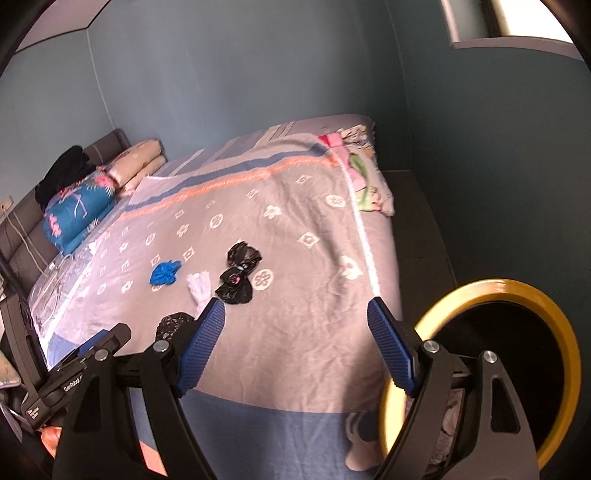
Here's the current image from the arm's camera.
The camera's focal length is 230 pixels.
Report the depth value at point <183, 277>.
46.7 centimeters
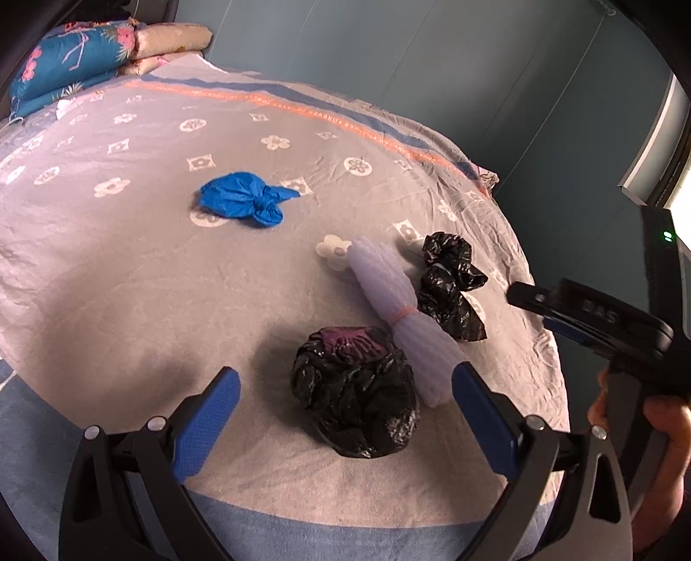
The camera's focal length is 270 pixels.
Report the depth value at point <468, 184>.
47.8 centimeters
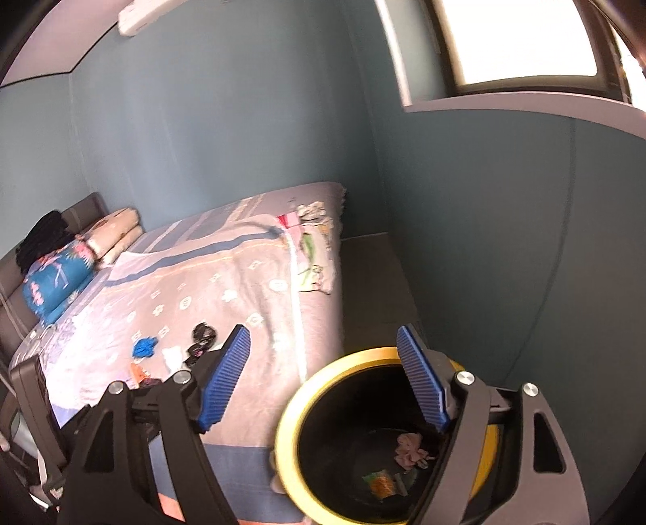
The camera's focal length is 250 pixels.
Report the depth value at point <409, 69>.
59.2 centimeters
